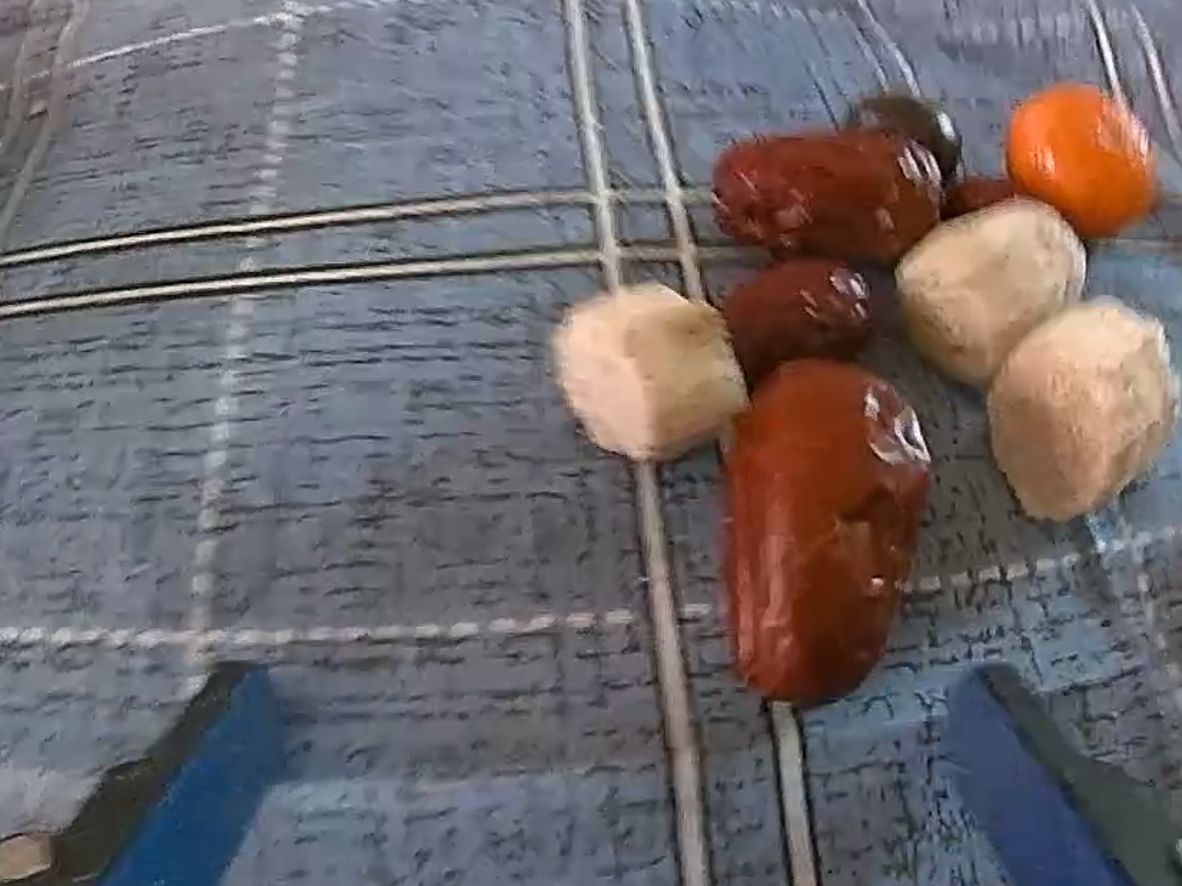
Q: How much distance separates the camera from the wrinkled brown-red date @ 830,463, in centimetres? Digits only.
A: 11.4
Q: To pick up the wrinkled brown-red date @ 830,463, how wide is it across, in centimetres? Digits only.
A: 2.6
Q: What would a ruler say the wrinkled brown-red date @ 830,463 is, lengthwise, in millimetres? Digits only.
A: 47
